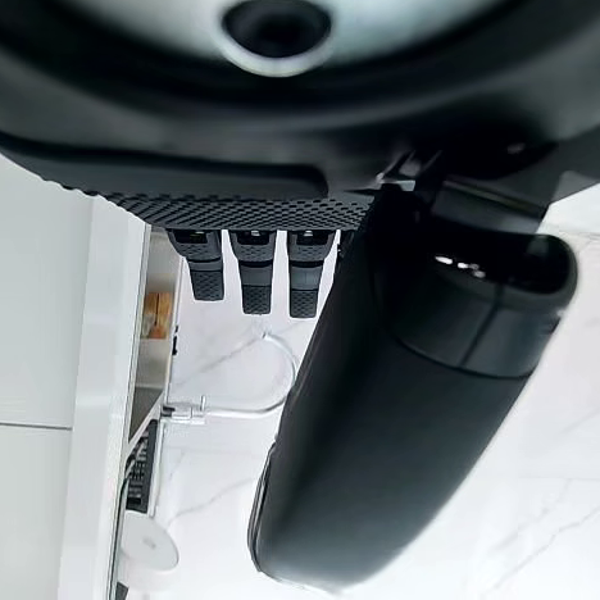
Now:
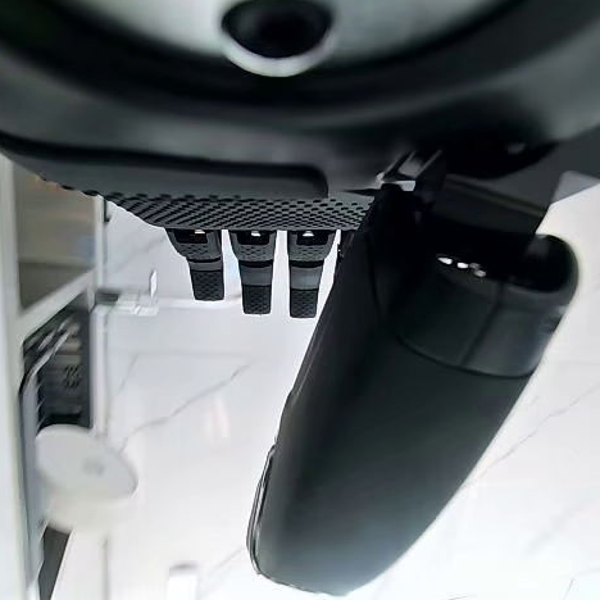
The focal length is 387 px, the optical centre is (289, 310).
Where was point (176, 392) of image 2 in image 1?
[213, 485]
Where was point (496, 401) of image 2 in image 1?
on the gripper
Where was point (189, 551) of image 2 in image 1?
out of view
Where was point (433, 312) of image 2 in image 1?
on the gripper
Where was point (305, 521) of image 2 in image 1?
on the gripper
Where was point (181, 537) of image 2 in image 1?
out of view
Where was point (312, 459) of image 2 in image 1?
on the gripper
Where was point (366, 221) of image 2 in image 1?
on the gripper
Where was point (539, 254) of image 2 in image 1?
on the gripper
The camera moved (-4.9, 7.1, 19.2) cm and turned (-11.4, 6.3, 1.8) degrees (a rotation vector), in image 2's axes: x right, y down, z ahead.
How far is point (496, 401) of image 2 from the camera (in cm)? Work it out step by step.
Match in image 1: it moves with the camera, so can't triangulate
Depth by eye ≈ 7.1 cm
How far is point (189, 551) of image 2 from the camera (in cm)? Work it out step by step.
Match in image 1: out of view, so can't triangulate
Depth by eye ≈ 94.1 cm
